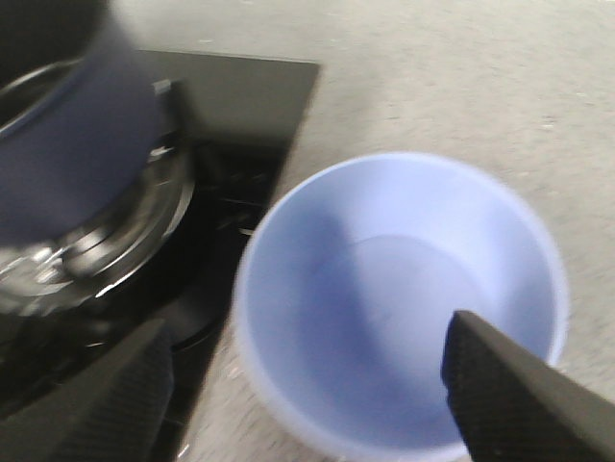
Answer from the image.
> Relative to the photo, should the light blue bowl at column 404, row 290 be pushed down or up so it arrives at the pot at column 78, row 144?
Up.
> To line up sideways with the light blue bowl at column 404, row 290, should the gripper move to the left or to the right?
Right.
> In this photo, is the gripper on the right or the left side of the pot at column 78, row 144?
Right.
